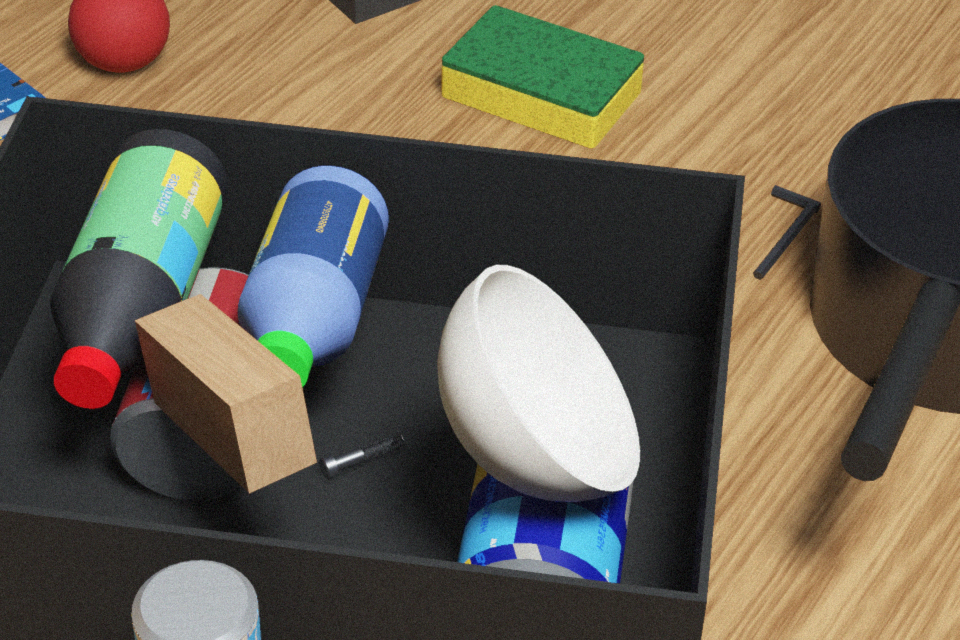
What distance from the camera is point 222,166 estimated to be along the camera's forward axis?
1130mm

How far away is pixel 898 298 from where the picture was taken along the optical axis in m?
1.120

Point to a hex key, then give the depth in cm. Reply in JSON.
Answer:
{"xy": [791, 231], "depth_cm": 126.1}

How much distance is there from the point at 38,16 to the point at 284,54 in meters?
0.175

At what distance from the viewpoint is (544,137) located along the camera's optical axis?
133.5 centimetres

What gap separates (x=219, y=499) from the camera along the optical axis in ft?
3.587

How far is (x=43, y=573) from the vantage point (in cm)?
95.4

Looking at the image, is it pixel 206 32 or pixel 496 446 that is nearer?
pixel 496 446

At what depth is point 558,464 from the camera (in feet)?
3.033

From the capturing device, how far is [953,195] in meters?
1.258

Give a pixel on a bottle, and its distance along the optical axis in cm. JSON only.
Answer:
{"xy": [133, 257], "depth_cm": 104.6}

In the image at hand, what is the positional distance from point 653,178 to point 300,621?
0.327m

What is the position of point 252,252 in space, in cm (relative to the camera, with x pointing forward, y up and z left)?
(120.3, 3.9, 13.2)

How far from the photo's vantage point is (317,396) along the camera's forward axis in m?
1.152

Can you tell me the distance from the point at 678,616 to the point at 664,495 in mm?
199

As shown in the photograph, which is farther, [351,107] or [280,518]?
[351,107]

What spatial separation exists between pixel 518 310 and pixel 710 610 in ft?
0.603

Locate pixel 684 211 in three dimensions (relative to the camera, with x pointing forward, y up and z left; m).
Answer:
(1.135, 0.059, -0.112)

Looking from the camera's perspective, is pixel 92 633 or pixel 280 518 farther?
pixel 280 518
